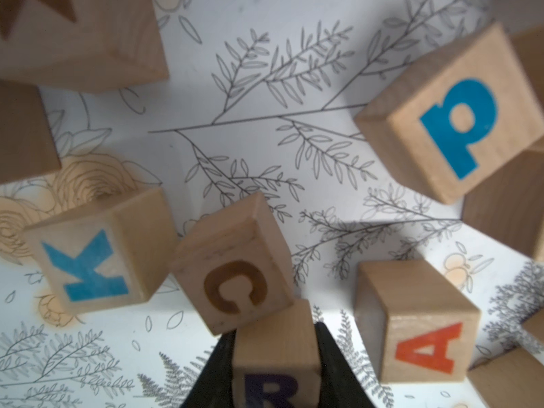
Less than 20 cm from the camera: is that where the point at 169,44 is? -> Yes.
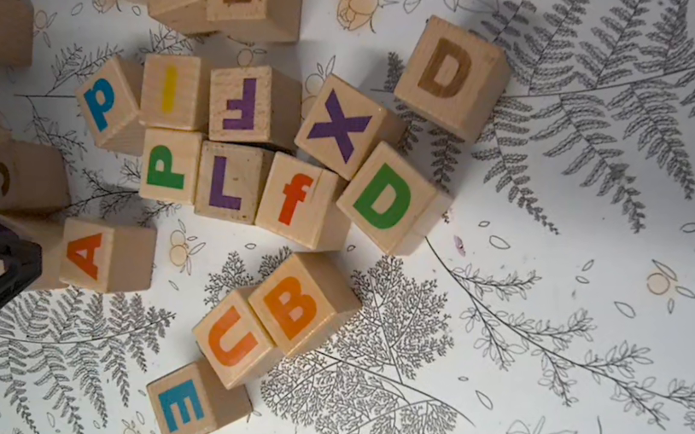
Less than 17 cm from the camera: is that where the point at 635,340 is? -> No.
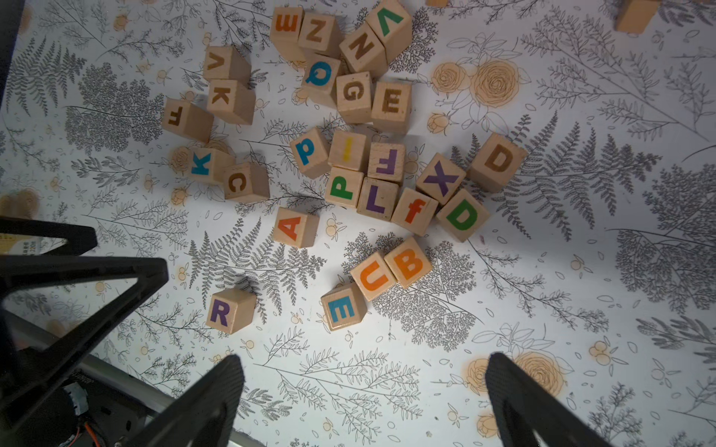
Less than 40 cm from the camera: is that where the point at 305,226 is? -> Yes.
